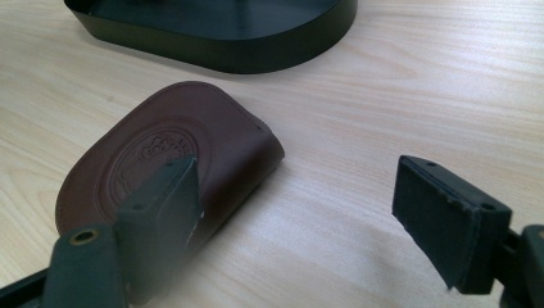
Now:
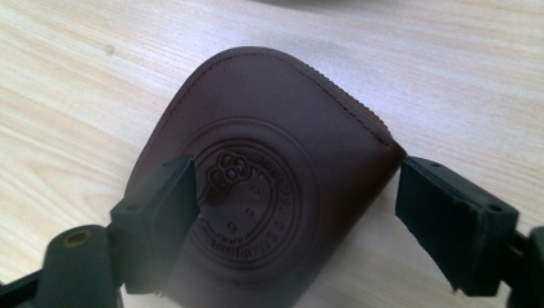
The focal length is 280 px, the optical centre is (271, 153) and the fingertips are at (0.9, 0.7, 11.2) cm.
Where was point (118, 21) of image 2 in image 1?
[123, 84]
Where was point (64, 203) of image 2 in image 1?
[19, 198]
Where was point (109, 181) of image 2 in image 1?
[62, 179]
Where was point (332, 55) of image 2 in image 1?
[252, 105]
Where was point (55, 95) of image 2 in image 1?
[57, 123]
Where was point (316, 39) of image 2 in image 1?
[244, 96]
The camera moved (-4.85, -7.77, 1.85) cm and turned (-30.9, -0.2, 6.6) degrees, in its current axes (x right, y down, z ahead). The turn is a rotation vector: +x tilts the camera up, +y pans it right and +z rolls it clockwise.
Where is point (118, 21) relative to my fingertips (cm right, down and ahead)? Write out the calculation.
In image 1: (123, 84)
Lens distortion: small
Without the rotation = (123, 84) rotated by (30.9, 0.2, -6.6) degrees = (55, -95)
Parallax in y = -95 - 21 = -116 px
Pixels from centre = -95 - 153 = -248 px
Depth = (focal length · move down - pixels from centre · move ahead) / parallax = (280 · (-7.77) - (-248) · 1.85) / (-116) = (-2175.6 - (-458.8)) / (-116) = -1716.8 / (-116) = 14.8 cm
Right of the camera ≈ -8.2 cm
Down from the camera ≈ -7.1 cm
From the fingertips = (right, down, depth) - fingertips = (-8.2, -7.1, 14.8) - (0.9, 0.7, 11.2) = (-9.1, -7.8, 3.6) cm
Between the fingers? no
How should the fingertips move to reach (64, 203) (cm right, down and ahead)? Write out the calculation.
In image 1: (19, 198)
Lens distortion: small
Without the rotation = (19, 198) rotated by (30.9, 0.2, -6.6) degrees = (10, 73)
Parallax in y = 73 - 203 = -130 px
Pixels from centre = 73 - 153 = -80 px
Depth = (focal length · move down - pixels from centre · move ahead) / parallax = (280 · (-7.77) - (-80) · 1.85) / (-130) = (-2175.6 - (-148)) / (-130) = -2027.6 / (-130) = 15.6 cm
Right of the camera ≈ -11.7 cm
Down from the camera ≈ 2.8 cm
From the fingertips = (right, down, depth) - fingertips = (-11.7, 2.8, 15.6) - (0.9, 0.7, 11.2) = (-12.6, 2.1, 4.4) cm
Between the fingers? no
